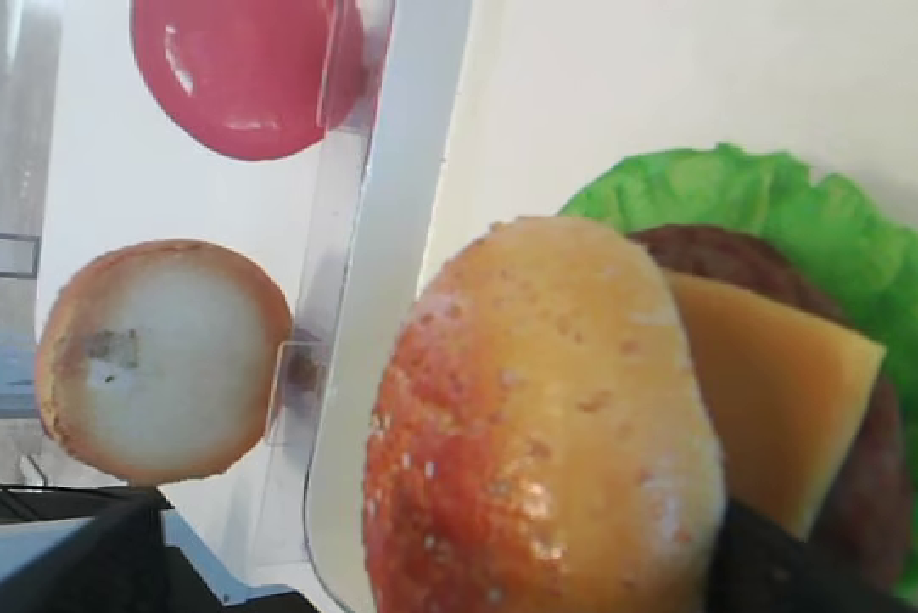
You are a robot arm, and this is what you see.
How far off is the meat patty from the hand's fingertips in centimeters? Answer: 6.7 centimetres
